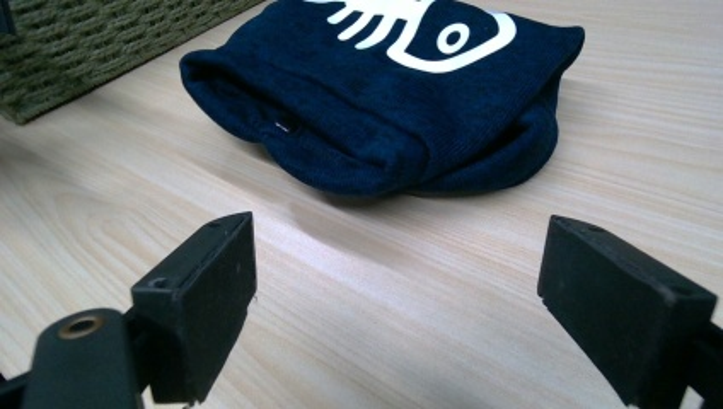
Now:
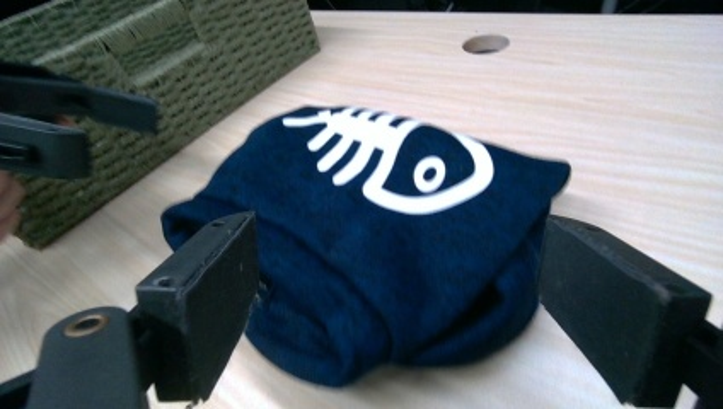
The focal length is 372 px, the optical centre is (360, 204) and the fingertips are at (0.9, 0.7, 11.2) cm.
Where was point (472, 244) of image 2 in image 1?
[498, 87]
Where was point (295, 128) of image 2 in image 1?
[314, 4]
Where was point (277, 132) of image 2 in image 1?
[296, 3]
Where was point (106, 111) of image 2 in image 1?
out of view
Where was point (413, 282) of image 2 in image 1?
[443, 115]
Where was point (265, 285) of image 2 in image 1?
[288, 128]
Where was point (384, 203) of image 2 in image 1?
[409, 64]
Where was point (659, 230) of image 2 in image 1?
[653, 104]
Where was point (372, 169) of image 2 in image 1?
[396, 36]
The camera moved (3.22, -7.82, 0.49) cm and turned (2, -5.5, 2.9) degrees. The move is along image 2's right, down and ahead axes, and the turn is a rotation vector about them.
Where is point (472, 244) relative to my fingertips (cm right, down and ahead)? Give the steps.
Match in image 1: (498, 87)
Lens distortion: small
With the camera's turn undone = (498, 87) rotated by (-2, 5.5, -2.9) degrees = (532, 89)
Shift in y = 89 − 244 = -155 px
Pixels from centre = 89 − 204 = -115 px
Depth = (focal length × move down − pixels from centre × move ahead) ÷ shift = (372 × (-7.82) − (-115) × 0.49) ÷ (-155) = (-2909.04 − (-56.35)) ÷ (-155) = -2852.69 ÷ (-155) = 18.4 cm
Right of the camera = (x − centre x) × depth ÷ focal length = (472 − 360) × 18.4 ÷ 372 = 5.5 cm
Down from the camera = (y − centre y) × depth ÷ focal length = (244 − 204) × 18.4 ÷ 372 = 2.0 cm
Offset = (right, down, depth) − fingertips = (5.5, 2.0, 18.4) − (0.9, 0.7, 11.2) = (4.6, 1.3, 7.2) cm
Is that point where the fingertips would close? no
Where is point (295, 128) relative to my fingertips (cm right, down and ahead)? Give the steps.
Match in image 1: (314, 4)
Lens distortion: small
With the camera's turn undone = (314, 4) rotated by (-2, 5.5, -2.9) degrees = (341, 24)
Shift in y = 24 − 128 = -104 px
Pixels from centre = 24 − 204 = -180 px
Depth = (focal length × move down − pixels from centre × move ahead) ÷ shift = (372 × (-7.82) − (-180) × 0.49) ÷ (-104) = (-2909.04 − (-88.2)) ÷ (-104) = -2820.84 ÷ (-104) = 27.1 cm
Right of the camera = (x − centre x) × depth ÷ focal length = (295 − 360) × 27.1 ÷ 372 = -4.7 cm
Down from the camera = (y − centre y) × depth ÷ focal length = (128 − 204) × 27.1 ÷ 372 = -5.5 cm
Offset = (right, down, depth) − fingertips = (-4.7, -5.5, 27.1) − (0.9, 0.7, 11.2) = (-5.6, -6.2, 15.9) cm
Is that point where the fingertips would close? no
